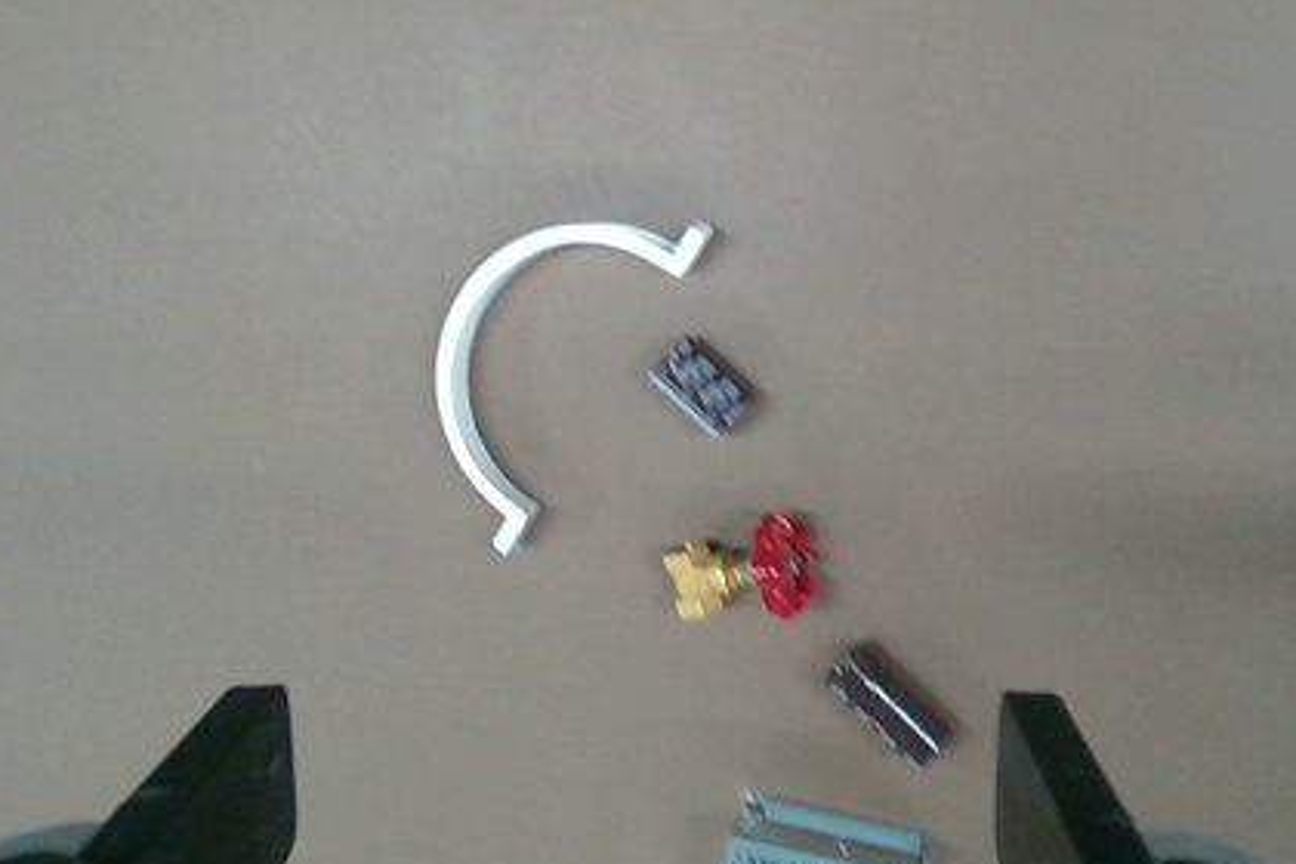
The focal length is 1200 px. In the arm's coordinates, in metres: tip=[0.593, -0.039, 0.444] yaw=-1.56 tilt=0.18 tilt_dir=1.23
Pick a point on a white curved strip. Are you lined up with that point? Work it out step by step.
White curved strip: pixel (664, 254)
Spot straight below the gripper: (850, 402)
Gap right in the image ≈ -0.089 m
Gap up in the image ≈ 0.077 m
Image right, in the arm's axes = (cos(yaw), sin(yaw)) = (cos(-1.56), sin(-1.56)) = (0.011, -1.000)
Image up, in the arm's axes = (-sin(yaw), cos(yaw)) = (1.000, 0.011)
Move = gap right × image right + gap up × image up = -0.089 × (0.011, -1.000) + 0.077 × (1.000, 0.011) = (0.076, 0.090) m
Target = tip + move = (0.593, -0.039) + (0.076, 0.090) = (0.669, 0.051) m
Length of the move = √(0.076² + 0.090²) = 0.118 m
Lined up (within 0.02 m)? 0.118 ≥ 0.02, so no
